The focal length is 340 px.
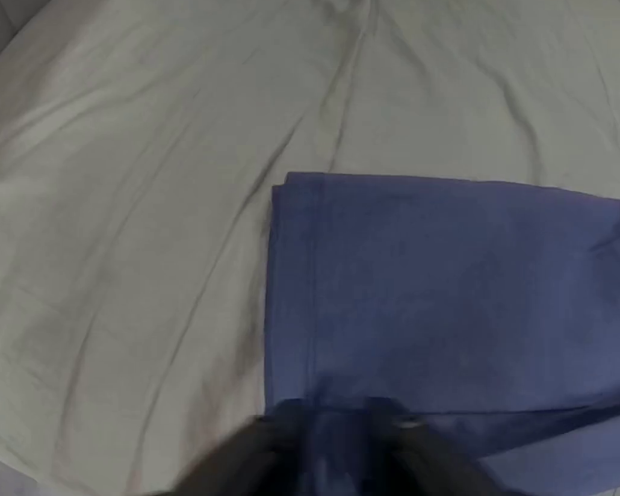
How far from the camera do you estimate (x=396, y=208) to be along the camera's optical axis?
182mm

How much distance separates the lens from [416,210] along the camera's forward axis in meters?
0.18

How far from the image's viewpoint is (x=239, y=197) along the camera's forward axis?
187 millimetres

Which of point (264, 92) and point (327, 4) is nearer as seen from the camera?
point (264, 92)

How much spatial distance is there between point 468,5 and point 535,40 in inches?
3.23

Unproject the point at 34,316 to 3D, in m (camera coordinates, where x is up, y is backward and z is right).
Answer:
(-0.039, -0.161, -0.167)

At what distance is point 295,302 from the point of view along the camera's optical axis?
0.529ft

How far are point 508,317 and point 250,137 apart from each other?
0.18m

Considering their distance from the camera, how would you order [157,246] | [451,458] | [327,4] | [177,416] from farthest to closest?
[327,4] → [157,246] → [177,416] → [451,458]

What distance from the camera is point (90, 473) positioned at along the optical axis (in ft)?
0.42

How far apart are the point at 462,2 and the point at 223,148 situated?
1.035ft

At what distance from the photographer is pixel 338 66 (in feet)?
0.77

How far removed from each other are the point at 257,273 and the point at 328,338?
1.86 inches

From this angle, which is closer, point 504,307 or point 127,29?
point 504,307

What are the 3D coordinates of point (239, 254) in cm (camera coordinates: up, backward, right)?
(-0.3, -17.3, -3.6)

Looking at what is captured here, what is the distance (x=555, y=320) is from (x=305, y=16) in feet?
1.01

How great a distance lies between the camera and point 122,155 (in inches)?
8.09

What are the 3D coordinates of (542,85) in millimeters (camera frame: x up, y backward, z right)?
(148, -235, 202)

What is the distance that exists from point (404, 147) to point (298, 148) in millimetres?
65

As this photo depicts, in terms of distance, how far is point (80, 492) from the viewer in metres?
0.12

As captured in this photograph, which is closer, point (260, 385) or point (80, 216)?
point (260, 385)

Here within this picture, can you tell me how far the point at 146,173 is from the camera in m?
0.20

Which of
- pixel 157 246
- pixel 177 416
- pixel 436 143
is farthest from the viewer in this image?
pixel 436 143
